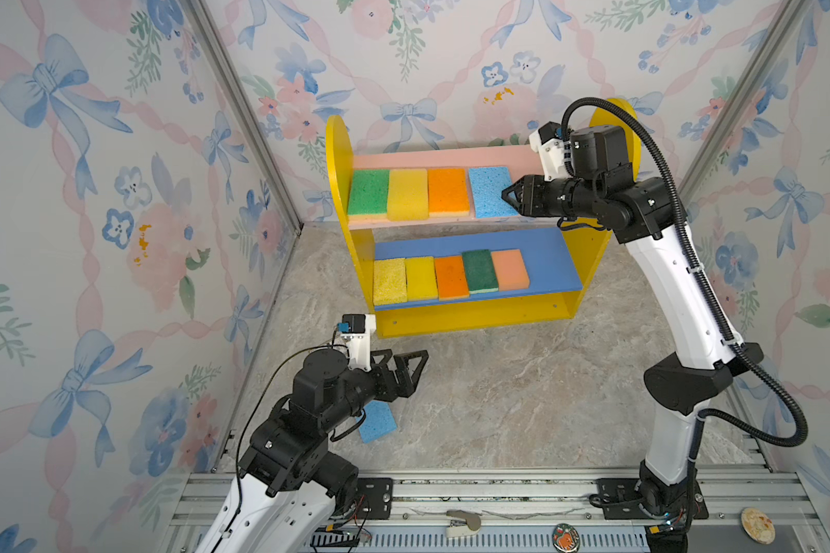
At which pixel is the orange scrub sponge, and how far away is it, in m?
(450, 274), 0.910 m
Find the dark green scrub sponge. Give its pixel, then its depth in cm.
(478, 265), 92.4 cm
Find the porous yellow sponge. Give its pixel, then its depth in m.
(389, 274), 0.911 m
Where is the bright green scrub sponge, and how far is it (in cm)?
(368, 191), 68.7 cm
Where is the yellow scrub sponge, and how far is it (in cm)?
(421, 271), 91.7 cm
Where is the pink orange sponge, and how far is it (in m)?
(511, 272), 0.911 m
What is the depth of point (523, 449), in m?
0.817
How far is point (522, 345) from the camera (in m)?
0.972
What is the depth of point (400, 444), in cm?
82.2
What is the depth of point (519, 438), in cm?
83.2
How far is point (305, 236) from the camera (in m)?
1.221
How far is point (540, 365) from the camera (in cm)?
93.8
